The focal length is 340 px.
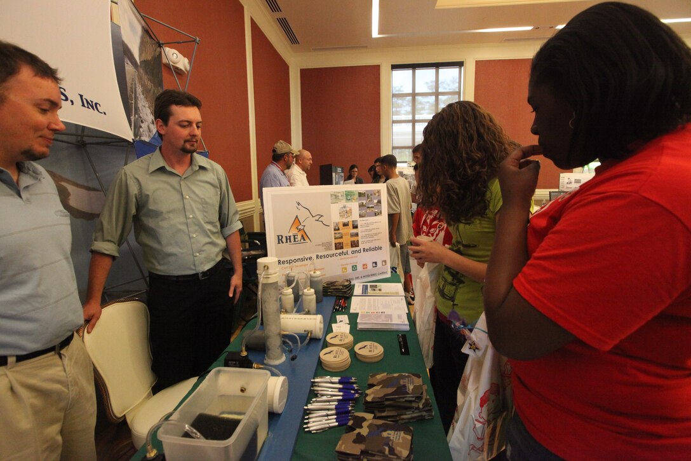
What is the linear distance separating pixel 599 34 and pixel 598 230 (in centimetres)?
29

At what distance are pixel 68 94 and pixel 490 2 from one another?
5547 millimetres

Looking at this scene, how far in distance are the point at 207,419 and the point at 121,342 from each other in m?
0.99

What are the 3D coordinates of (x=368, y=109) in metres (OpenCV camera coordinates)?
(0.46, -2.44, 6.89)

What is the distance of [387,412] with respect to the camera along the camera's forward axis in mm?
880

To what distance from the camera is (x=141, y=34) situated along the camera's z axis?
1.97m

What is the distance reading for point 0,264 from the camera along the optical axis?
97cm

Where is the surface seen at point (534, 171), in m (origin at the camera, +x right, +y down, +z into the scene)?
(0.37, -0.12, 0.67)

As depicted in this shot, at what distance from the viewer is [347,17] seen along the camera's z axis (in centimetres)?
518

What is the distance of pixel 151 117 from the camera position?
1.99m

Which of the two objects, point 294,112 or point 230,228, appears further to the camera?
point 294,112

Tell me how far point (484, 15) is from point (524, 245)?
5.99 metres

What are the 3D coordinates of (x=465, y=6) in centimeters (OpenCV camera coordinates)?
(174, -325, 494)

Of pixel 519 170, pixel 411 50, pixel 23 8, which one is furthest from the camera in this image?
pixel 411 50

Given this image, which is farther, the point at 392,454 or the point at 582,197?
the point at 392,454

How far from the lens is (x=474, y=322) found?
1.24 meters

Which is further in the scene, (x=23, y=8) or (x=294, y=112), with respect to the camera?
(x=294, y=112)

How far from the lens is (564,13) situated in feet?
16.8

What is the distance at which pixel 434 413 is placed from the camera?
2.96 ft

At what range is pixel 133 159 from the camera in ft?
7.09

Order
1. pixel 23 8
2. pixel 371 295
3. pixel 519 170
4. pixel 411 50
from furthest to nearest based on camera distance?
pixel 411 50 > pixel 371 295 > pixel 23 8 > pixel 519 170

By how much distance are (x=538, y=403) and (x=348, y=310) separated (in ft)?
3.36

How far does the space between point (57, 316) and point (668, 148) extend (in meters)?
1.56
